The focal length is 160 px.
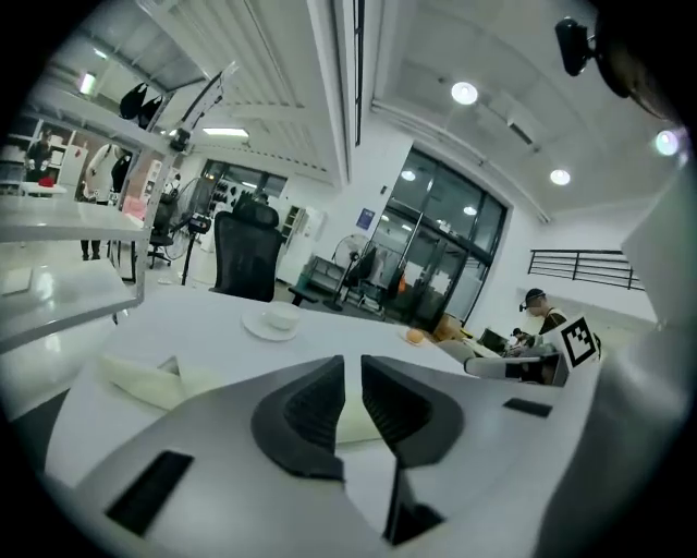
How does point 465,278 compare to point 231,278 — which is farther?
point 465,278

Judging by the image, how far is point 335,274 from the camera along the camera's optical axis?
3581 mm

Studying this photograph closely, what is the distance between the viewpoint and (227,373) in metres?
0.22

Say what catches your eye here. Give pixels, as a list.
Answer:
- towel [135,380]

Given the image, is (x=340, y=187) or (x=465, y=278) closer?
(x=340, y=187)

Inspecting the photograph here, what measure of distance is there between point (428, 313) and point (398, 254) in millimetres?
1730

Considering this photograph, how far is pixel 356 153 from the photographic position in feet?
10.97

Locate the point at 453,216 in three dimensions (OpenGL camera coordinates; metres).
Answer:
(2.750, 1.630, -3.748)

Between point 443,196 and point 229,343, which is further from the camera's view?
point 443,196

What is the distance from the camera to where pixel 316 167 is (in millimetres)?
3329

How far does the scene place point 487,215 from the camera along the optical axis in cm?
377.3

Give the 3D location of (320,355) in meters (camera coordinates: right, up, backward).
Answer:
(-0.073, -0.199, -0.393)

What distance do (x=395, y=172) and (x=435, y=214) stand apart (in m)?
1.42

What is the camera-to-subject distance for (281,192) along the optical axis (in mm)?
3460

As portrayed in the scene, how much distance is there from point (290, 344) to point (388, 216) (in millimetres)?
3832

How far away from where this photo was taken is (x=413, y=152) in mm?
3540

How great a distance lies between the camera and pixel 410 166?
11.762 feet

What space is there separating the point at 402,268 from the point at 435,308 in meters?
1.43
